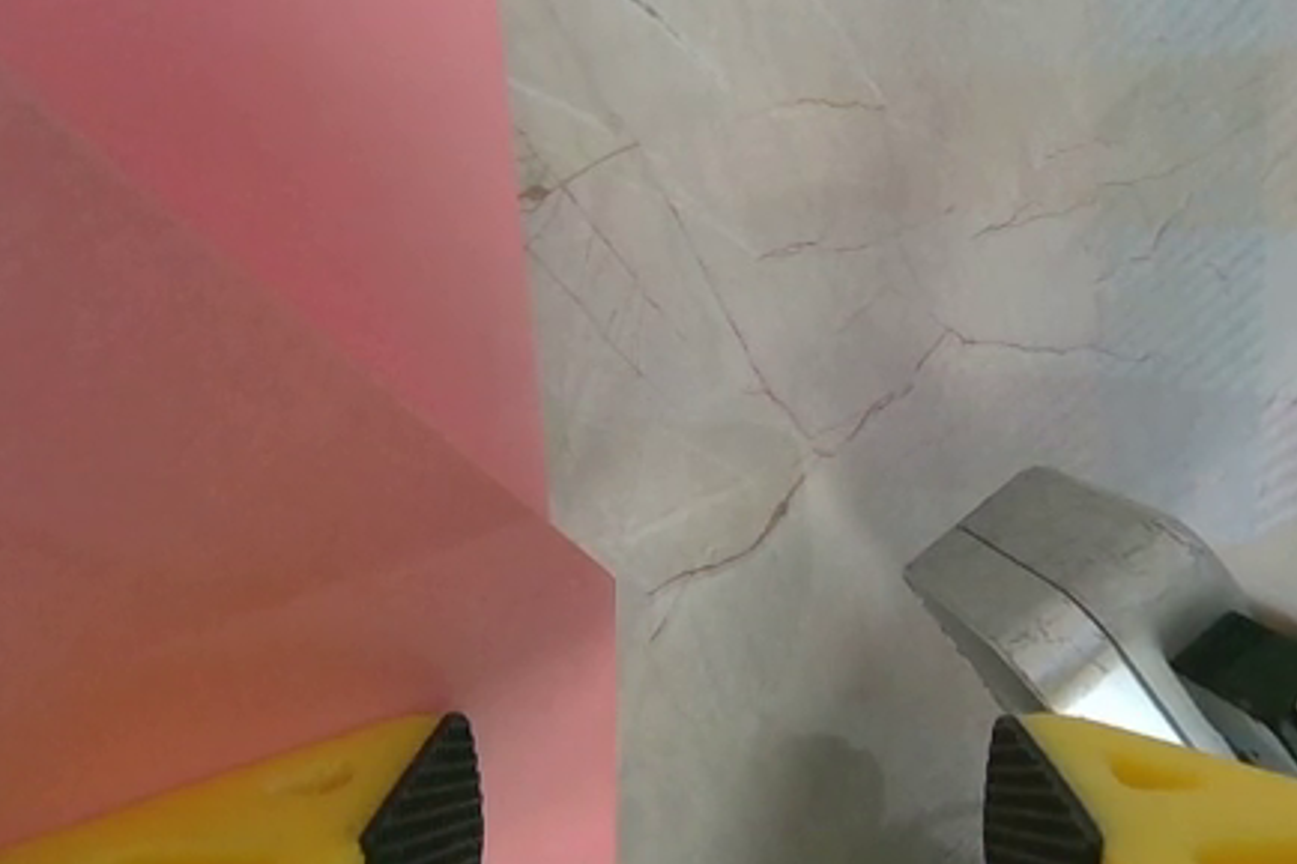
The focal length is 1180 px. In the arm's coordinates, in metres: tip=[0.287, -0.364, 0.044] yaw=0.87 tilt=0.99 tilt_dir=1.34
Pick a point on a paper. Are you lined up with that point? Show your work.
Paper: at (141, 210)
Spot straight below the gripper: (524, 712)
Gap right in the picture ≈ -0.032 m
Gap up in the picture ≈ 0.045 m
Picture right, in the arm's axes = (cos(yaw), sin(yaw)) = (cos(0.87), sin(0.87)) = (0.645, 0.764)
Picture up, in the arm's axes = (-sin(yaw), cos(yaw)) = (-0.764, 0.645)
Move = gap right * picture right + gap up * picture up = -0.032 * (0.645, 0.764) + 0.045 * (-0.764, 0.645) = (-0.055, 0.005) m
Goal = tip + move = (0.287, -0.364) + (-0.055, 0.005) = (0.232, -0.359) m
Length of the move = sqrt((-0.055)^2 + 0.005^2) = 0.055 m
Lined up (within 0.02 m)? 0.055 >= 0.02, so no
